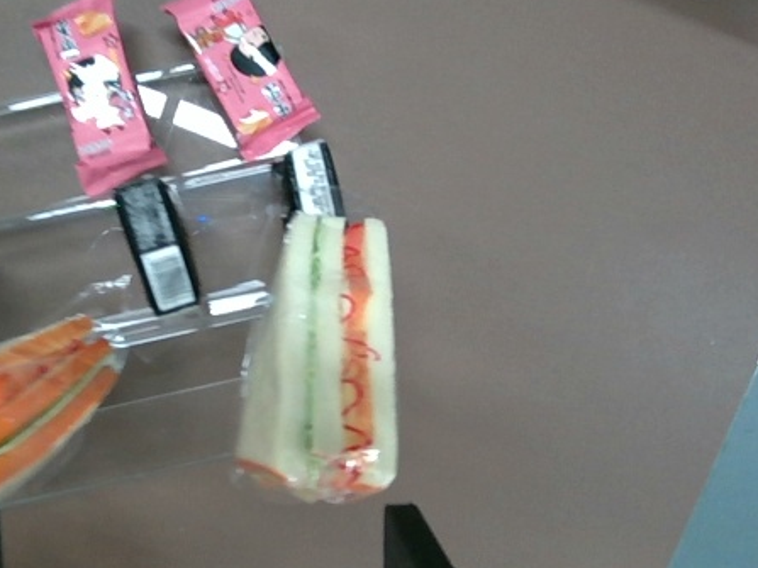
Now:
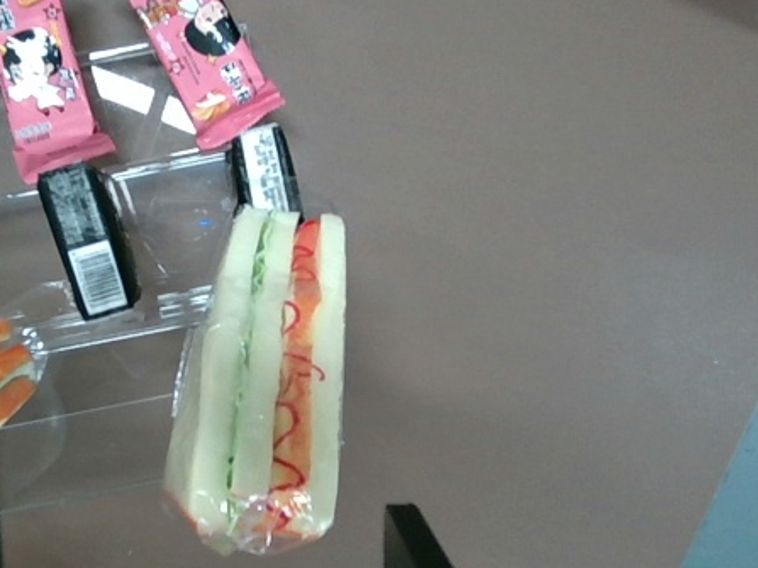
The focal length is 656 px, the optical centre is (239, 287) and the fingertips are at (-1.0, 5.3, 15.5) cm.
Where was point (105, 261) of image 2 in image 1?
[175, 264]
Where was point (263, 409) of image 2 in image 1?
[332, 385]
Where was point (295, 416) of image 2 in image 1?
[359, 390]
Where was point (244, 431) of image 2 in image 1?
[318, 403]
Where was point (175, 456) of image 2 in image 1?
[252, 428]
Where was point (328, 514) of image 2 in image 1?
[391, 470]
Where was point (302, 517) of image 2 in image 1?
[370, 472]
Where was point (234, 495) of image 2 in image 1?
[315, 455]
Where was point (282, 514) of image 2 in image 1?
[353, 470]
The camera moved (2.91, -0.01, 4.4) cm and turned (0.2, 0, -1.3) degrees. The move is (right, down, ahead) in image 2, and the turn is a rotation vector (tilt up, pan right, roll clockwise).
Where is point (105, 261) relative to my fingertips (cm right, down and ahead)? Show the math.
In image 1: (175, 264)
Lens distortion: small
Corrected for the turn = (175, 264) rotated by (-0.2, 0, 1.3) degrees = (176, 265)
Shift in x = 176 − 105 = 71 px
Pixels from centre = 176 − 239 = -63 px
Depth = (focal length × move right − pixels from centre × move ahead) ÷ shift = (656 × 2.91 − (-63) × 4.4) ÷ 71 = (1908.96 − (-277.2)) ÷ 71 = 2186.16 ÷ 71 = 30.8 cm
Right of the camera = (x − centre x) × depth ÷ focal length = (105 − 239) × 30.8 ÷ 656 = -6.3 cm
Down from the camera = (y − centre y) × depth ÷ focal length = (261 − 287) × 30.8 ÷ 656 = -1.2 cm
Offset = (right, down, depth) − fingertips = (-6.3, -1.2, 30.8) − (-1.0, 5.3, 15.5) = (-5.3, -6.5, 15.3) cm
Would closing now pinch that exact spot? no
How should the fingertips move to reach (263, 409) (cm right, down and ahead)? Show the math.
In image 1: (332, 385)
Lens distortion: small
Corrected for the turn = (332, 385) rotated by (-0.2, 0, 1.3) degrees = (330, 389)
Shift in x = 330 − 263 = 67 px
Pixels from centre = 330 − 239 = 91 px
Depth = (focal length × move right − pixels from centre × move ahead) ÷ shift = (656 × 2.91 − 91 × 4.4) ÷ 67 = (1908.96 − 400.4) ÷ 67 = 1508.56 ÷ 67 = 22.5 cm
Right of the camera = (x − centre x) × depth ÷ focal length = (263 − 239) × 22.5 ÷ 656 = 0.8 cm
Down from the camera = (y − centre y) × depth ÷ focal length = (409 − 287) × 22.5 ÷ 656 = 4.2 cm
Offset = (right, down, depth) − fingertips = (0.8, 4.2, 22.5) − (-1.0, 5.3, 15.5) = (1.8, -1.1, 7.0) cm
Would closing now pinch that exact spot? no
